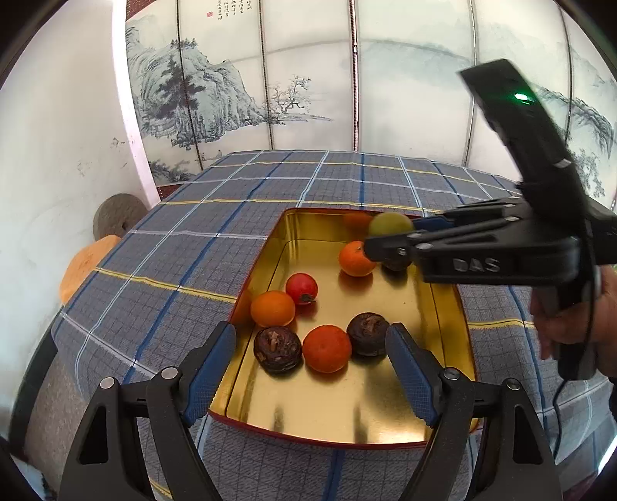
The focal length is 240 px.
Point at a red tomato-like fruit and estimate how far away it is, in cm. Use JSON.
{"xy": [300, 286], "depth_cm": 21.4}
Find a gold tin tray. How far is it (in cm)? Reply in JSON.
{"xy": [358, 406], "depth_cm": 15.3}
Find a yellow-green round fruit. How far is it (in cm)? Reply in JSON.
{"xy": [386, 223], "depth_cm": 16.4}
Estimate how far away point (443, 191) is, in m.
0.42
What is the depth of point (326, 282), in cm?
25.3
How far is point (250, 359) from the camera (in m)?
0.19
